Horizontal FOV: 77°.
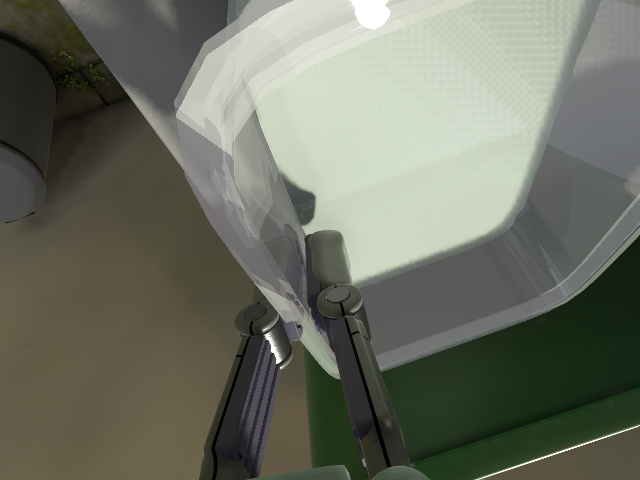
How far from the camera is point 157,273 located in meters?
0.799

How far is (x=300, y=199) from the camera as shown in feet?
0.450

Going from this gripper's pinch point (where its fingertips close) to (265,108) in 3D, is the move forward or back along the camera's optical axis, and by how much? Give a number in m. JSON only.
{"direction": "back", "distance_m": 0.024}

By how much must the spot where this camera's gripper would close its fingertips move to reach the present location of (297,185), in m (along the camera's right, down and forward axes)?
(-0.003, -0.031, 0.002)

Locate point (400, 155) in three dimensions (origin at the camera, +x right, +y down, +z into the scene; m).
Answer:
(0.027, -0.028, 0.134)

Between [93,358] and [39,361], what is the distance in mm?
113

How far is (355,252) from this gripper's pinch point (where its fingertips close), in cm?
5.0

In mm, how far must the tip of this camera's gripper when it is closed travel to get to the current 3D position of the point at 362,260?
58

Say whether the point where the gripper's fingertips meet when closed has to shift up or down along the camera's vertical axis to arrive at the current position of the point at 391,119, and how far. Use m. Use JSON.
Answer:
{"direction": "up", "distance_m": 0.049}

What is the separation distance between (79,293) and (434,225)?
840 mm

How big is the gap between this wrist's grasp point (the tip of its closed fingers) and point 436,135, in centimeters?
6.4

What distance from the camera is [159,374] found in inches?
27.24

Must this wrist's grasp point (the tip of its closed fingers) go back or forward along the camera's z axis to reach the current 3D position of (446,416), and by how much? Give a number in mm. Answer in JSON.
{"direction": "forward", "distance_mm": 85}

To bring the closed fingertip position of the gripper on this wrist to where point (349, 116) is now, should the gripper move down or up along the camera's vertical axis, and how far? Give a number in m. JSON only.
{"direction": "up", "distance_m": 0.048}

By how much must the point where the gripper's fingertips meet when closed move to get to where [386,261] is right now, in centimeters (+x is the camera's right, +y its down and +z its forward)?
(3.6, -0.3, 6.0)

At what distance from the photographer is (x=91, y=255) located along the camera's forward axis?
33.65 inches

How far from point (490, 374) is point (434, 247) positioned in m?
0.087

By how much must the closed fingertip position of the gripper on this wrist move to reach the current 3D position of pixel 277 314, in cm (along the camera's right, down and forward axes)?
(-0.6, 0.7, -2.4)

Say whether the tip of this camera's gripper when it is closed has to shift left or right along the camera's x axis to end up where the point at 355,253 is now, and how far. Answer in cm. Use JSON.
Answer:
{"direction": "right", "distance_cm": 2.0}

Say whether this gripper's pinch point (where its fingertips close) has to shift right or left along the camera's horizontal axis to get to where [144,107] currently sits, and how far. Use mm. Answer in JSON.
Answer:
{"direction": "left", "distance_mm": 62}
